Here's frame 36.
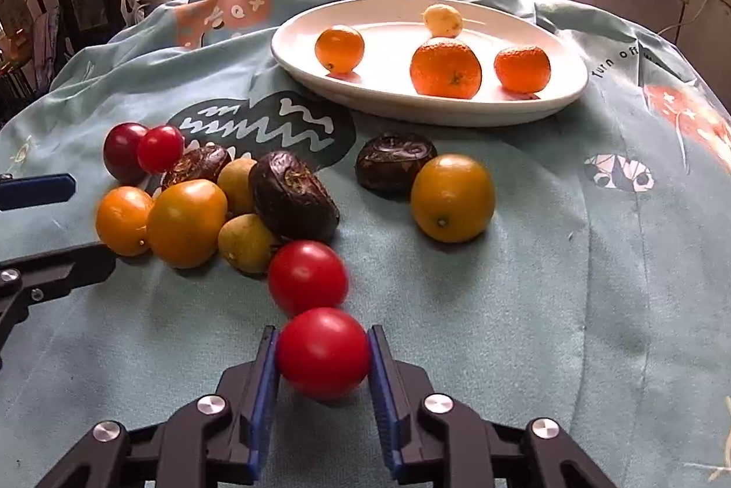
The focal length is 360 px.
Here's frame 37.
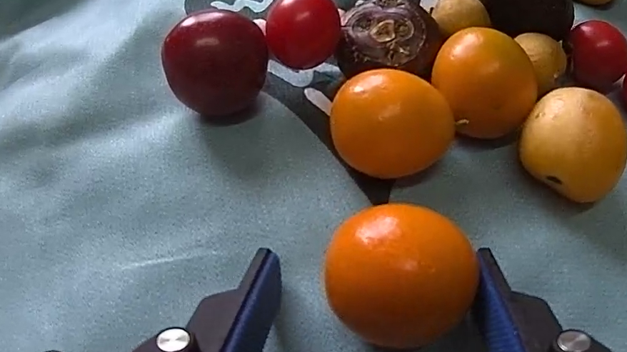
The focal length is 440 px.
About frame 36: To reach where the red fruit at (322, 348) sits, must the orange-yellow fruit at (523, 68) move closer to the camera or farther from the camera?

closer

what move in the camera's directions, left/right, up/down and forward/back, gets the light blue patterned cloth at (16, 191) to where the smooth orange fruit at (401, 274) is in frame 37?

14.4 cm to the right, then 1.0 cm down, then 3.7 cm back

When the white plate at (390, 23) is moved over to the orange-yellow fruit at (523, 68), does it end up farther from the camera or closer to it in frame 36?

closer

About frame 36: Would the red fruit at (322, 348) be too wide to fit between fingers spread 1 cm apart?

yep

